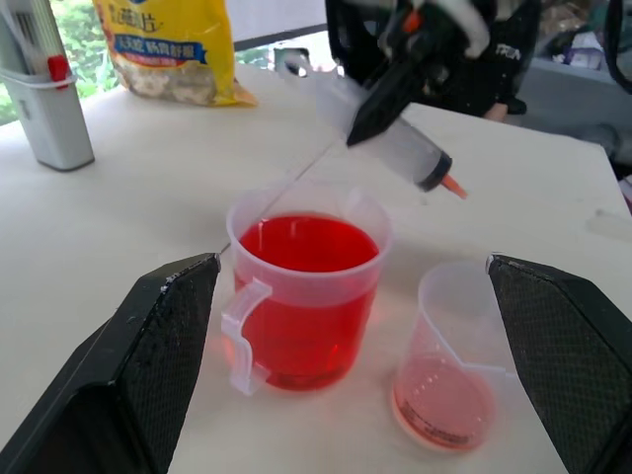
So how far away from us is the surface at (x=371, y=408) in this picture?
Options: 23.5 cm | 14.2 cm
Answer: 23.5 cm
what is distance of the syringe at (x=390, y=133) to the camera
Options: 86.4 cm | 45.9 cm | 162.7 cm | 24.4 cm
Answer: 24.4 cm
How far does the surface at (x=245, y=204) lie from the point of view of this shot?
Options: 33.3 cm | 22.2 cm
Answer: 22.2 cm
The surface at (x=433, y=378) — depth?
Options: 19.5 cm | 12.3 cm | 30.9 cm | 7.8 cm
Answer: 19.5 cm
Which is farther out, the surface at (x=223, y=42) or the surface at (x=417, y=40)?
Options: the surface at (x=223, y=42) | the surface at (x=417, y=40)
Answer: the surface at (x=223, y=42)
